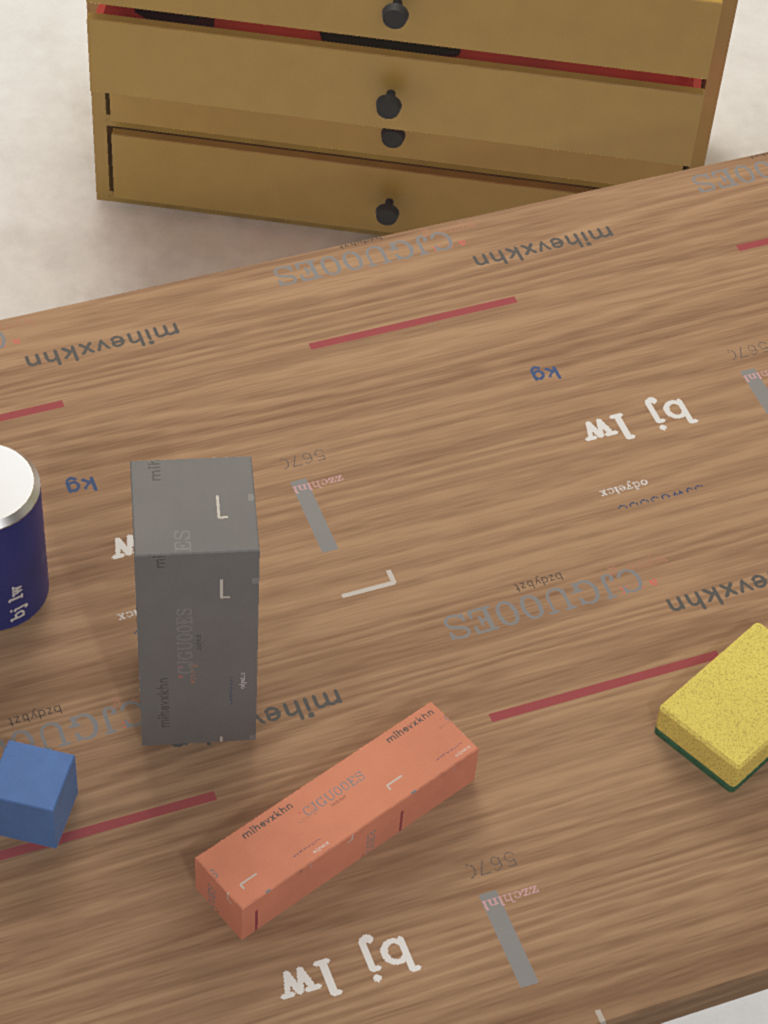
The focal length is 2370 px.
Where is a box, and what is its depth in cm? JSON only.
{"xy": [335, 820], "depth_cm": 142.8}
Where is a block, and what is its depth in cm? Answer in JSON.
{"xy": [36, 793], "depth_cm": 142.1}
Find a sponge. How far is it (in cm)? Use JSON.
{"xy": [723, 713], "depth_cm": 150.3}
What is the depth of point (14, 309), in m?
2.674
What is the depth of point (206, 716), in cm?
148.0
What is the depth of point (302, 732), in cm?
151.2
